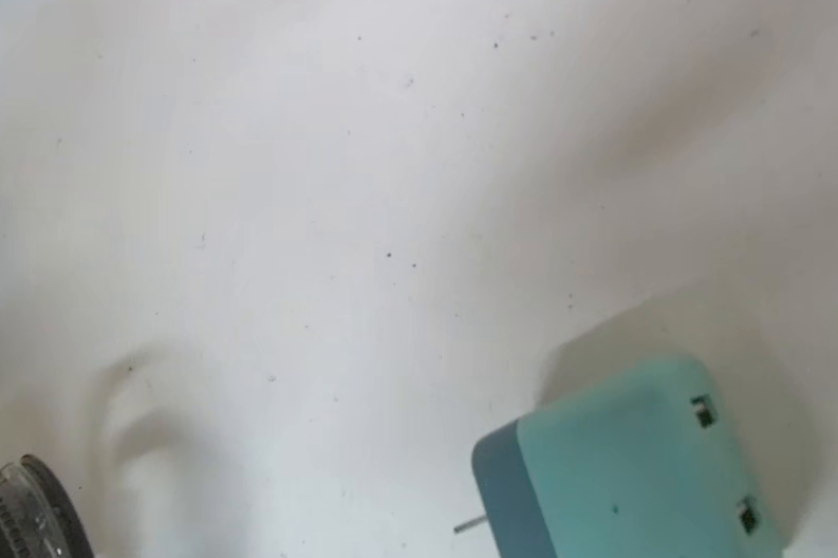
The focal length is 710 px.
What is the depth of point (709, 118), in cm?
14.9
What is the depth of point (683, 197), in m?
0.151
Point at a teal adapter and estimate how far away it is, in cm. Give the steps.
Pixel: (634, 527)
Edges: (499, 553), (747, 465)
Size in the image = √((747 - 499)² + (553 - 465)²) = 263 px
Actual size ≈ 4.9 cm
Distance = focal length · actual size / size in the image = 710 · 4.9 / 263 = 13.2 cm
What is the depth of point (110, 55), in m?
0.281
